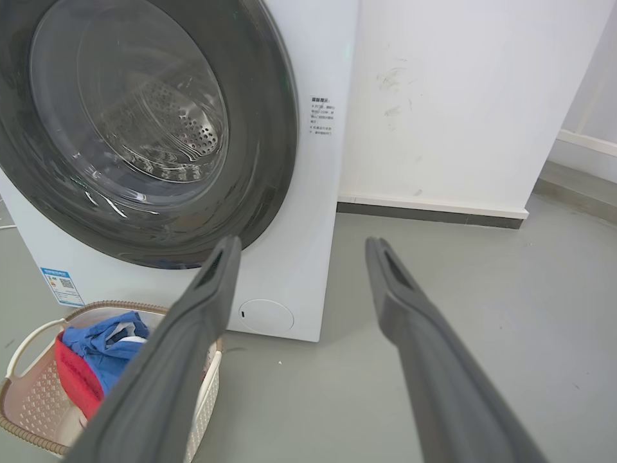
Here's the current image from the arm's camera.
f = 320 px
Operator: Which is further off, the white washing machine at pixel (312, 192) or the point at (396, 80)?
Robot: the point at (396, 80)
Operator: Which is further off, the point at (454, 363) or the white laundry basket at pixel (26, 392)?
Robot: the white laundry basket at pixel (26, 392)
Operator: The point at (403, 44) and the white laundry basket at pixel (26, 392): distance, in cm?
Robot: about 111.5 cm
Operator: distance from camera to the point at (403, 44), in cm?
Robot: about 86.9 cm
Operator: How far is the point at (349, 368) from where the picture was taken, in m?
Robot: about 0.665 m
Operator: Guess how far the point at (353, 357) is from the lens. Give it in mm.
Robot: about 688 mm
